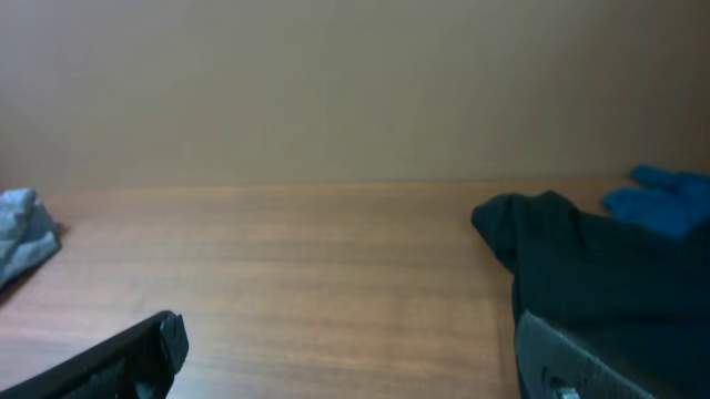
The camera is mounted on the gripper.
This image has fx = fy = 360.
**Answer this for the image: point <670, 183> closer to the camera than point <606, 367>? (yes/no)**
No

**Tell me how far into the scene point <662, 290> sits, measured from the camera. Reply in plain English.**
About 33.8 centimeters from the camera.

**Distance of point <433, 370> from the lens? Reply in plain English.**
That's 34.1 centimeters.

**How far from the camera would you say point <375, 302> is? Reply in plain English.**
Estimated at 42.3 centimeters.

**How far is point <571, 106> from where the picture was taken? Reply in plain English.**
Close to 55.3 centimeters.

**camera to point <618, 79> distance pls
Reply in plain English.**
The depth is 52.3 centimeters.

